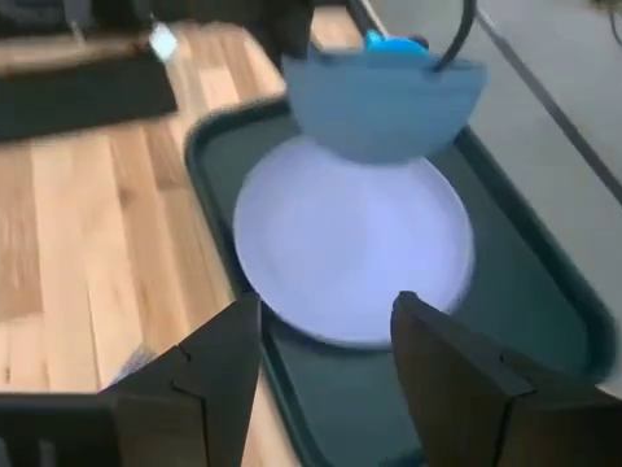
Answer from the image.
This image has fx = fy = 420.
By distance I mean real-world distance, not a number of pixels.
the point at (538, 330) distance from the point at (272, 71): 47 cm
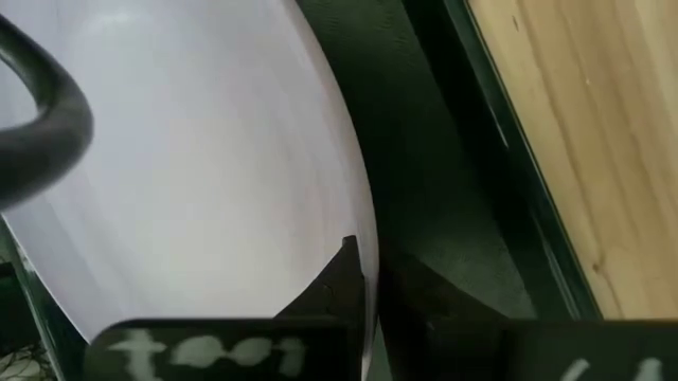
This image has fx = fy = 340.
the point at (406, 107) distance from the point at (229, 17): 8 cm
